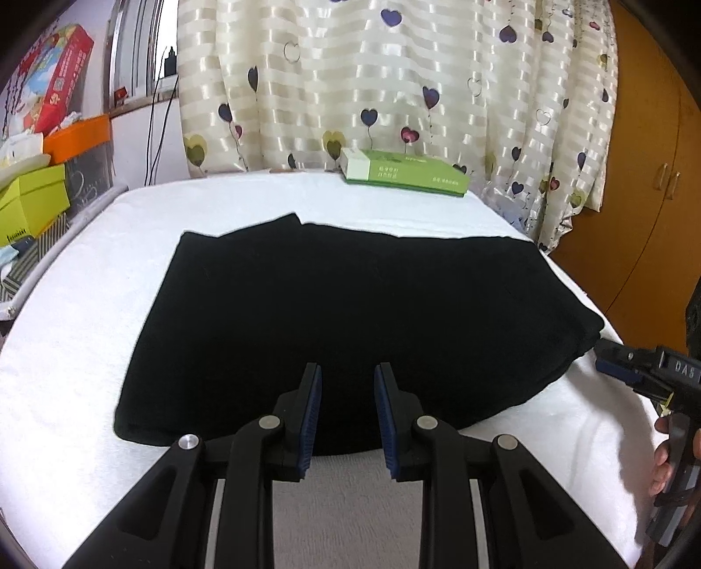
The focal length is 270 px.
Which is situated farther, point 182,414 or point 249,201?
point 249,201

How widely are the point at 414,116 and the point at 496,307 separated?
1.781ft

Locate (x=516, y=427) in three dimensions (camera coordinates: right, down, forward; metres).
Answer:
(0.114, 0.085, 0.139)

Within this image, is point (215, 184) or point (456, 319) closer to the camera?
point (456, 319)

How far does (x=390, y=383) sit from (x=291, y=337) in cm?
8.8

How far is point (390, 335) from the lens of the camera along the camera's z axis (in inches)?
7.04

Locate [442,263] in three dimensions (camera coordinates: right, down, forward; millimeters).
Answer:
(94, -37, 251)

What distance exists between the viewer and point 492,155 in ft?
1.99

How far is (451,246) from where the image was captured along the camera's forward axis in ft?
0.91

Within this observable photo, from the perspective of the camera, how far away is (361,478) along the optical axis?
117 mm

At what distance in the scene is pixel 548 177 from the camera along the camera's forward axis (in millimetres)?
636

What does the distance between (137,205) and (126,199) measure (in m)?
0.07

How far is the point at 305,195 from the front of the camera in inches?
14.94

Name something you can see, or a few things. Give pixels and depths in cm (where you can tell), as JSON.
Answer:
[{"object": "green box", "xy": [403, 173], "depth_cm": 43.3}, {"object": "white-covered table", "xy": [79, 349]}, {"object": "black pants", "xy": [350, 315], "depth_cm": 18.9}, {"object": "heart-print curtain", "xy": [394, 78], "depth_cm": 43.8}]

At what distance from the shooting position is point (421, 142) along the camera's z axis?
1.887ft

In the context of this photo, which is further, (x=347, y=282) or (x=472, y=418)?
(x=347, y=282)

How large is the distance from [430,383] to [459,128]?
0.70 m

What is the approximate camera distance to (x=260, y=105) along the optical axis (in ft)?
1.39
